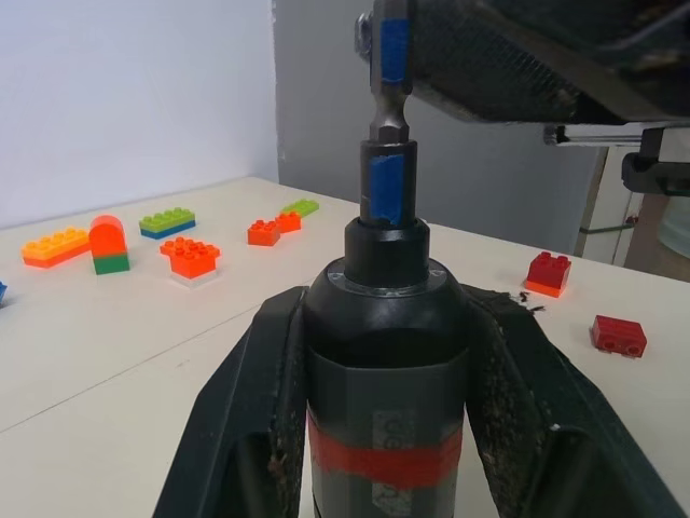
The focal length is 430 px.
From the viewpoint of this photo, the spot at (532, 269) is 42 centimeters away.
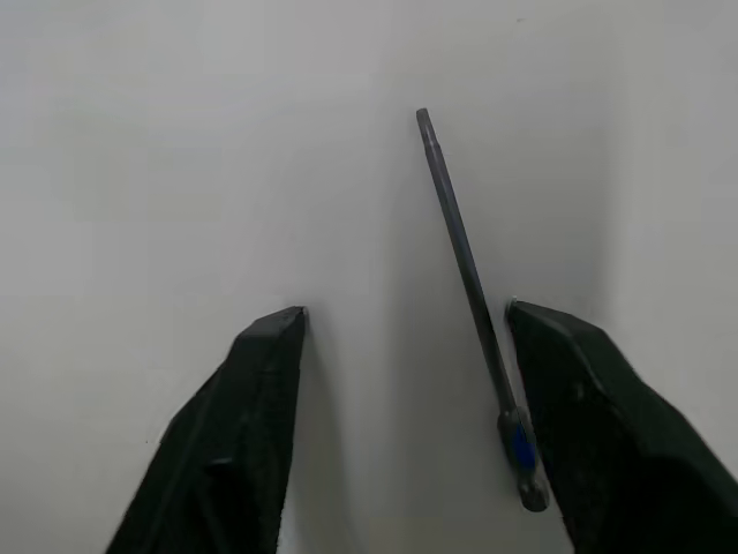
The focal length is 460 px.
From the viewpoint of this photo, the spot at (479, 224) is 10 centimeters away.
